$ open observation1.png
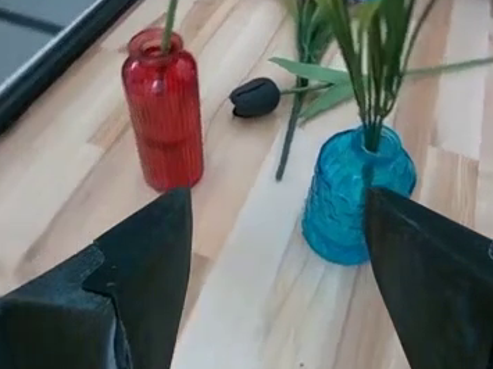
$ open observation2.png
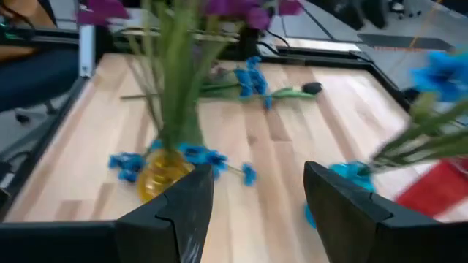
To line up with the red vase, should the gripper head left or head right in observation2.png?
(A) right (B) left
(A)
